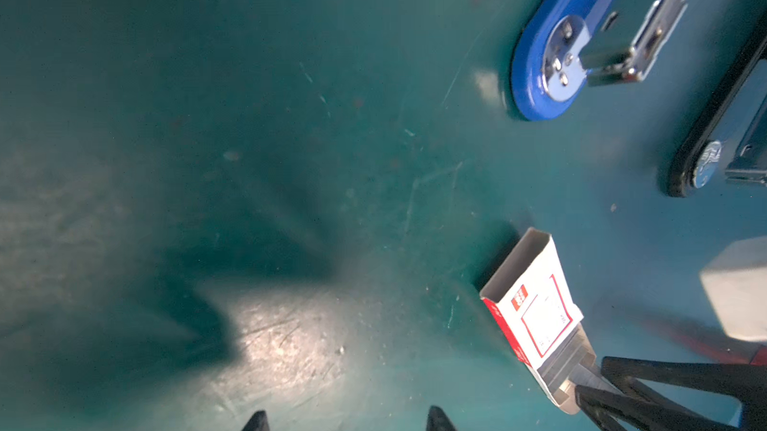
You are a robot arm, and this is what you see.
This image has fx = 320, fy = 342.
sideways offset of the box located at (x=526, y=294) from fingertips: Right by 8.2 centimetres.
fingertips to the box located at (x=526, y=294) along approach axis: 5.4 centimetres.
